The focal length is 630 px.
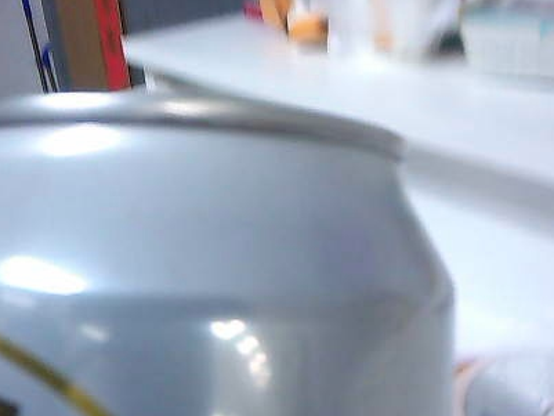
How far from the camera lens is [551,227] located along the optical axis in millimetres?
340

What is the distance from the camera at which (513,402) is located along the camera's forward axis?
0.38m

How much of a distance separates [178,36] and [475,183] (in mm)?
367

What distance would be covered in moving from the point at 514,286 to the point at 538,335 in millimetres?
30

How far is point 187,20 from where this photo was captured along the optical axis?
4.872 feet

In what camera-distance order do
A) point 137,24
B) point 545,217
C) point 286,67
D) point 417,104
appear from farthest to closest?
point 137,24, point 286,67, point 417,104, point 545,217

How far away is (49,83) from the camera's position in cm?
210.6

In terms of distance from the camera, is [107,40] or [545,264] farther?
[107,40]

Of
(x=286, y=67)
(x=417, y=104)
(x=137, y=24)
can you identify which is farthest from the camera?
(x=137, y=24)

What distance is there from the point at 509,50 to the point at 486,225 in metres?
0.12

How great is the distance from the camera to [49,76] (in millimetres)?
2083

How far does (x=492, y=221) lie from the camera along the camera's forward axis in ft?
1.20

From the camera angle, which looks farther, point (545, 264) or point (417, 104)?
point (417, 104)

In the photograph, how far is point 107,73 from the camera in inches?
71.02

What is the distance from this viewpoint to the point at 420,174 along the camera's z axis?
15.57 inches

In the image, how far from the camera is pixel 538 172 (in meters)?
0.34

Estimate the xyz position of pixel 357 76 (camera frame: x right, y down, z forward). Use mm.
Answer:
(56, -93, 458)

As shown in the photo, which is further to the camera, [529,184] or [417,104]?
[417,104]

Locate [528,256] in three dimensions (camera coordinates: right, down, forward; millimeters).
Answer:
(138, 27, 356)

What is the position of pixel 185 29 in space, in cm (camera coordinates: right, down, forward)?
(-9.5, -18.4, 66.0)

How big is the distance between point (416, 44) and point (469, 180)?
0.461 ft

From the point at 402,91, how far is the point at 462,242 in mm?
107

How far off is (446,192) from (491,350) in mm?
103
